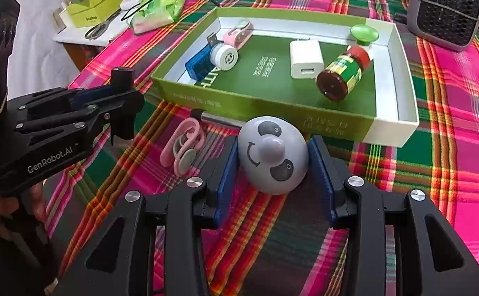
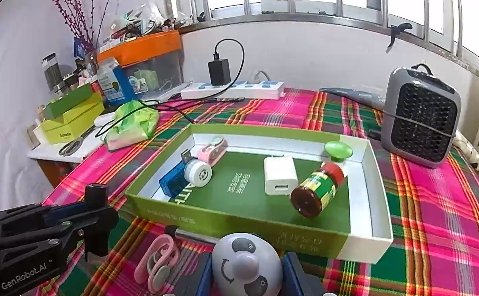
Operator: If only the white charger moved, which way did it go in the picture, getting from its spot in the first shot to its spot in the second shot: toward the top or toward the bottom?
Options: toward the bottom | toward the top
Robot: toward the bottom
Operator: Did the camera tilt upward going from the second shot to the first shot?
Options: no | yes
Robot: no
